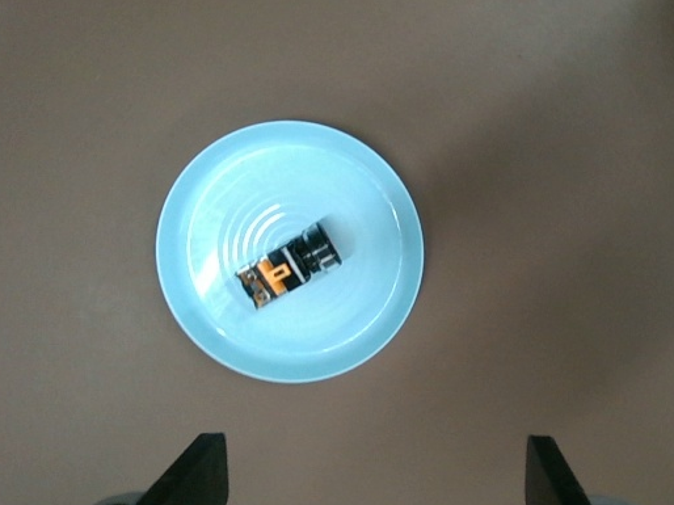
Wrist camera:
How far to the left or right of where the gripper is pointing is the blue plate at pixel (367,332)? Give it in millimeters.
left: 21
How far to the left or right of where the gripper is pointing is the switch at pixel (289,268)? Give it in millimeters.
left: 71
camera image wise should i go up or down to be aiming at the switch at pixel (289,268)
up
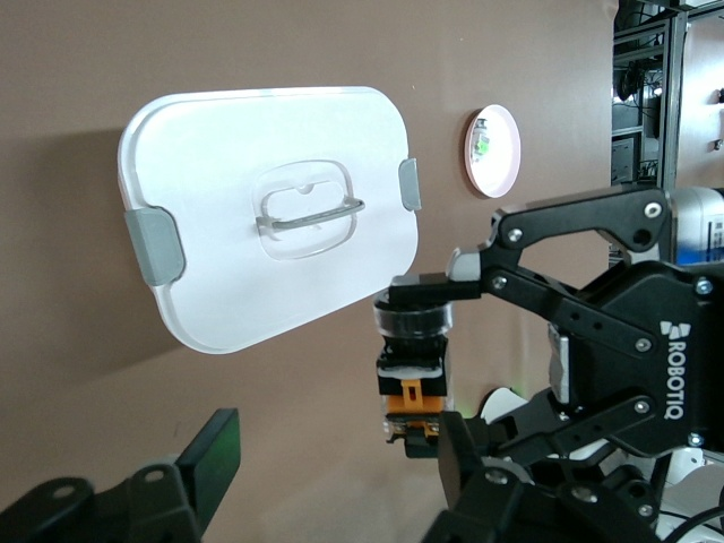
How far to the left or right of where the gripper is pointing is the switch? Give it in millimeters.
right: 31
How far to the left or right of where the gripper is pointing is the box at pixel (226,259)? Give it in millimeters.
left: 120
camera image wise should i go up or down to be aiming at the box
up
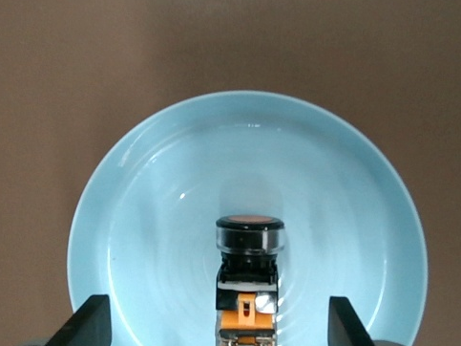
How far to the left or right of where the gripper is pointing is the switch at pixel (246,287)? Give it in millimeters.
right: 12
